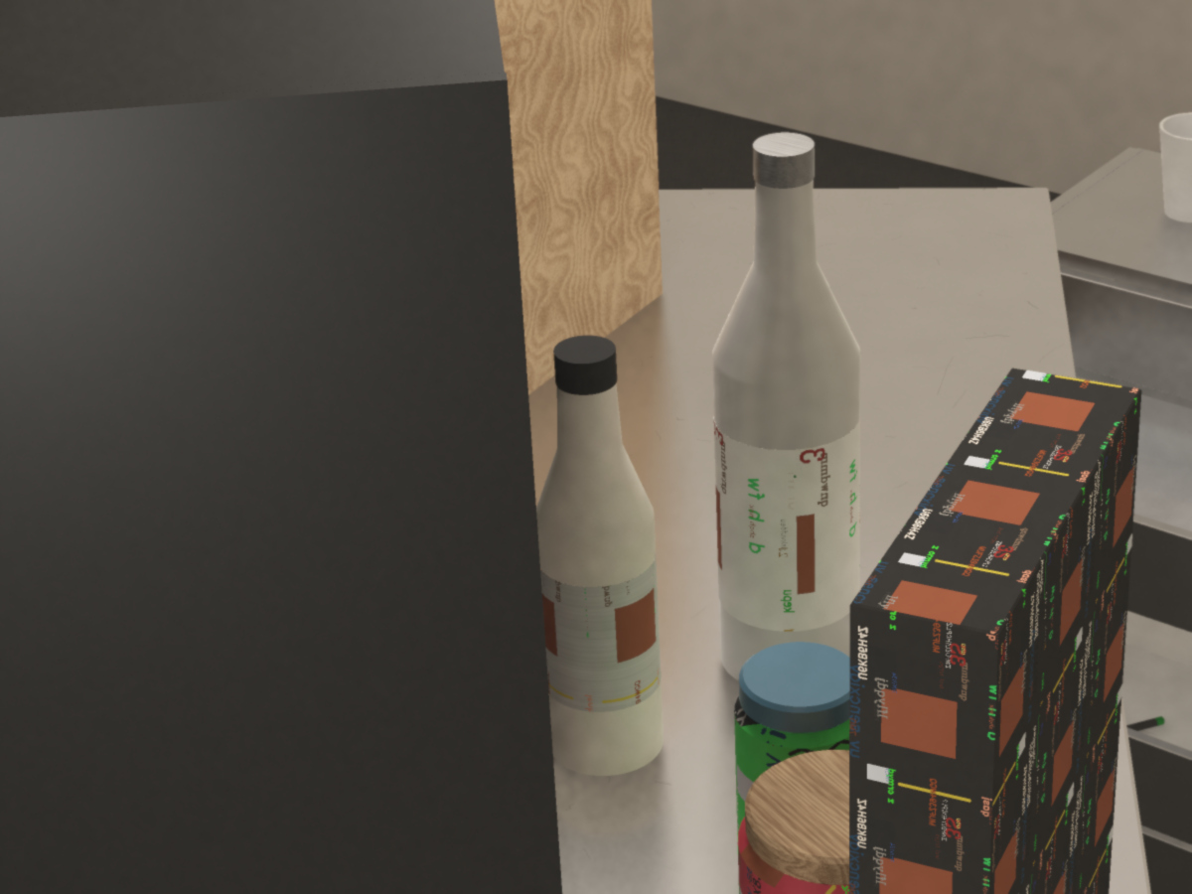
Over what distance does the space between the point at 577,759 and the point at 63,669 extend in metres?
0.43

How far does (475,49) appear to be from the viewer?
85.7 centimetres

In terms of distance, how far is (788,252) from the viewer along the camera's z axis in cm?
126.6

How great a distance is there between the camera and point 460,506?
2.973 feet

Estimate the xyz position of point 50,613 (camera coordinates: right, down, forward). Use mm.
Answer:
(-195, 60, 914)

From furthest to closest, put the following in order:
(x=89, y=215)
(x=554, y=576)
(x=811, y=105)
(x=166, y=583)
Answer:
(x=811, y=105)
(x=554, y=576)
(x=166, y=583)
(x=89, y=215)

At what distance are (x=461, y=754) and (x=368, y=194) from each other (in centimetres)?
23.0

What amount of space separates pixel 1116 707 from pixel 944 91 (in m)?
2.98

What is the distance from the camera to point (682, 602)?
4.763ft

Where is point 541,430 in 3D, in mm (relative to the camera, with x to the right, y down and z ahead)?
(-35, -10, 1636)

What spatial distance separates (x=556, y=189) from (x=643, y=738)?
467 millimetres

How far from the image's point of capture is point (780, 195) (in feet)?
4.11

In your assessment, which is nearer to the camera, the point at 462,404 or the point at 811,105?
the point at 462,404

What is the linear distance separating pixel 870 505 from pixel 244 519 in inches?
27.45

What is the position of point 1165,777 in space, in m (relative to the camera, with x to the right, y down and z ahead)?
(0.520, 0.302, 2.332)

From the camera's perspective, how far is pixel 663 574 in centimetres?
147.8

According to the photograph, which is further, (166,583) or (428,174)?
(166,583)

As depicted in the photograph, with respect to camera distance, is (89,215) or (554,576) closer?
(89,215)

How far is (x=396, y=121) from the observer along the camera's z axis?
32.82 inches

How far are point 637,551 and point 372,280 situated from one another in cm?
42.1

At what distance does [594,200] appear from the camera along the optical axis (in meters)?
1.69

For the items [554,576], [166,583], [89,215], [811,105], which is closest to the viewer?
[89,215]

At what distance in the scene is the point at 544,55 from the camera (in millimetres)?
1601
